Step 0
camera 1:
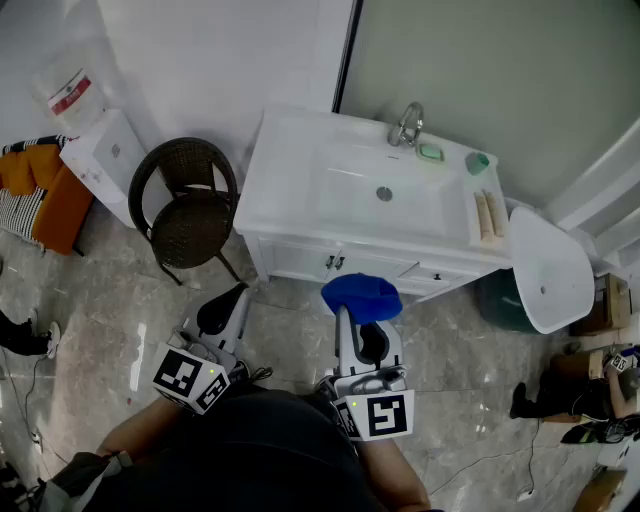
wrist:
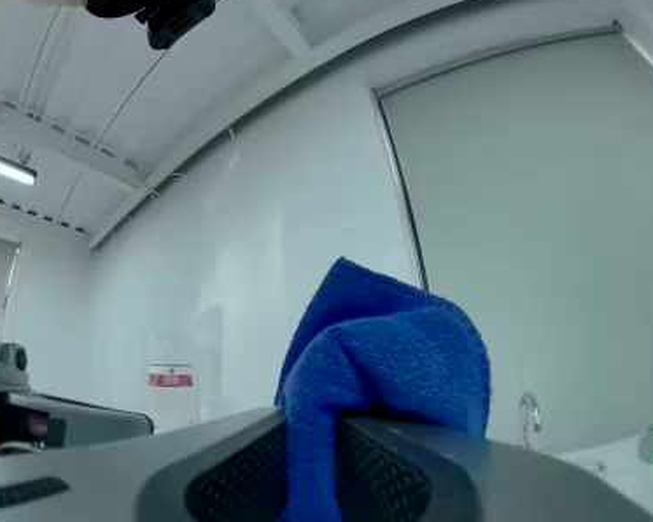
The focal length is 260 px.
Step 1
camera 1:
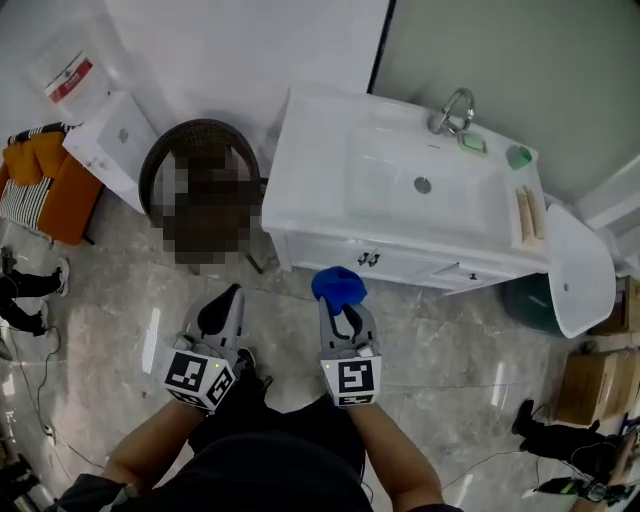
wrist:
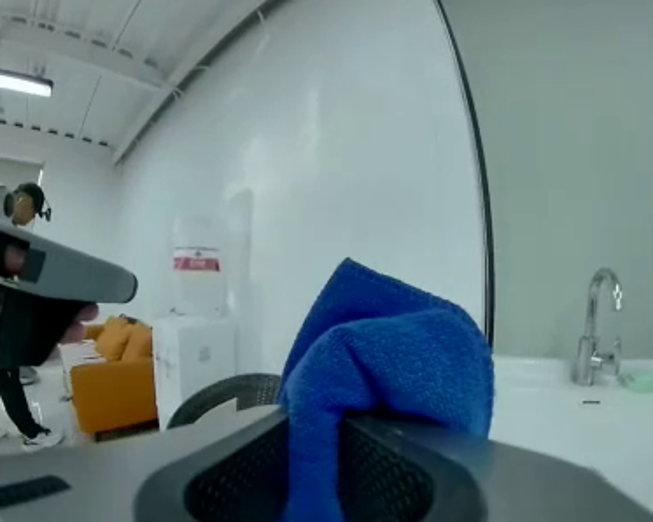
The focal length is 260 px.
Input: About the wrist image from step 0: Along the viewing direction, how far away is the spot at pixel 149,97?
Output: It's 142cm away.
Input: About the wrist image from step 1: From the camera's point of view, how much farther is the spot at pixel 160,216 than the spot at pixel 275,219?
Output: 72cm more distance.
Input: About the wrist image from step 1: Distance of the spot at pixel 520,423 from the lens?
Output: Looks like 51cm.
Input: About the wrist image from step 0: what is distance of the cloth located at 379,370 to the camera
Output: Its depth is about 9cm.
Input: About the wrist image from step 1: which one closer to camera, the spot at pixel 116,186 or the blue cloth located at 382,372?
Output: The blue cloth located at 382,372 is nearer.
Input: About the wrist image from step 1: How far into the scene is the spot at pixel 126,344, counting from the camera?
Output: The camera is 165cm from the spot at pixel 126,344.
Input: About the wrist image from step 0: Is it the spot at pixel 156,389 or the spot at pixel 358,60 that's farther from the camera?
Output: The spot at pixel 358,60 is the farther one.
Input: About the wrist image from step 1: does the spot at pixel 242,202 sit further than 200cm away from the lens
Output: no
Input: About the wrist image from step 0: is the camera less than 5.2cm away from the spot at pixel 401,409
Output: no
